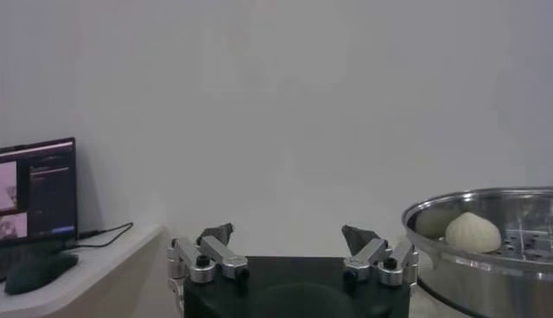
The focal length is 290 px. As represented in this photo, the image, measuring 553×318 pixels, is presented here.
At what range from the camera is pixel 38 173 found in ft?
2.319

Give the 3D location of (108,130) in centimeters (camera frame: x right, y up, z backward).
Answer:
(-43.4, 7.4, -72.2)

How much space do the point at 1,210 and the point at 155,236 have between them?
39.8 cm

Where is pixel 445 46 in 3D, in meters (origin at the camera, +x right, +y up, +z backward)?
(0.396, 0.269, -0.666)

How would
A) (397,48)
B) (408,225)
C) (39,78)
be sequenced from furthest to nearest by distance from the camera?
1. (39,78)
2. (397,48)
3. (408,225)

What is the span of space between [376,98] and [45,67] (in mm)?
838

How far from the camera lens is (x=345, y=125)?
69.1 cm

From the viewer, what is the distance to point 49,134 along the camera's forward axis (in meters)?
0.733

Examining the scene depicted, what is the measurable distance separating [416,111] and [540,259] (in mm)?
383

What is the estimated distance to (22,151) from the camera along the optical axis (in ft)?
2.351

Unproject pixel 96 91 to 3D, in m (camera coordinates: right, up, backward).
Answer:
(-0.462, 0.175, -0.717)

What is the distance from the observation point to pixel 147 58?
2.308 feet

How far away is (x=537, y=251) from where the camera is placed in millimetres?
423

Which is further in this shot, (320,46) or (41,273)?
(320,46)

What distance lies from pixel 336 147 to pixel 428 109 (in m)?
0.236

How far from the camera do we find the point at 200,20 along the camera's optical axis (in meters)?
0.689

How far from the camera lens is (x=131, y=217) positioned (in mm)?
733

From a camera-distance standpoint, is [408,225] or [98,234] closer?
[408,225]

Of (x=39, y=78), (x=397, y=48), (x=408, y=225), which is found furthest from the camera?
(x=39, y=78)

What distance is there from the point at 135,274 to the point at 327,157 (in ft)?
1.927

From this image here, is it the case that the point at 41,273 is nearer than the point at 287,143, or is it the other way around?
the point at 41,273

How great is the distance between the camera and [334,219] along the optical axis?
0.709 meters

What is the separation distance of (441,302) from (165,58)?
0.732 meters
